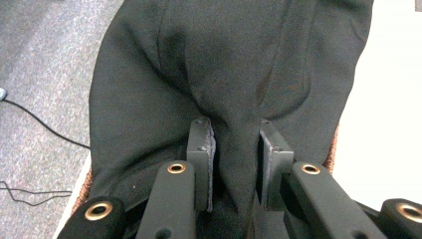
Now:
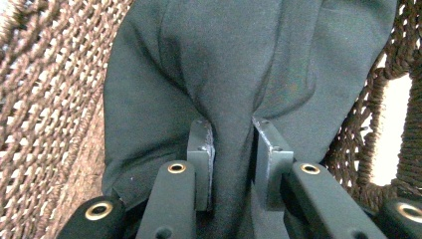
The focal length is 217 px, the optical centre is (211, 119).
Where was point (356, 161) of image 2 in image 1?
hidden
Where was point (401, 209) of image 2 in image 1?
on the gripper
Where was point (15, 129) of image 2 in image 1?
hidden
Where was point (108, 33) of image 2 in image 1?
hidden
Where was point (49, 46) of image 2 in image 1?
hidden
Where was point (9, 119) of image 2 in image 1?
hidden
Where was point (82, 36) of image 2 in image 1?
hidden
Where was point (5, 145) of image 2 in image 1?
hidden
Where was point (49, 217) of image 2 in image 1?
hidden
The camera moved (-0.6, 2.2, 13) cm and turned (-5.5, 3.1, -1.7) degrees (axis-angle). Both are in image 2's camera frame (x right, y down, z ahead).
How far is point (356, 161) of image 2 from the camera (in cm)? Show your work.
In image 1: hidden, so can't triangulate
Depth by eye ≈ 16.3 cm
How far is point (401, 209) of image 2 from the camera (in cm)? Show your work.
In image 1: it moves with the camera, so can't triangulate
Depth by eye ≈ 5.3 cm
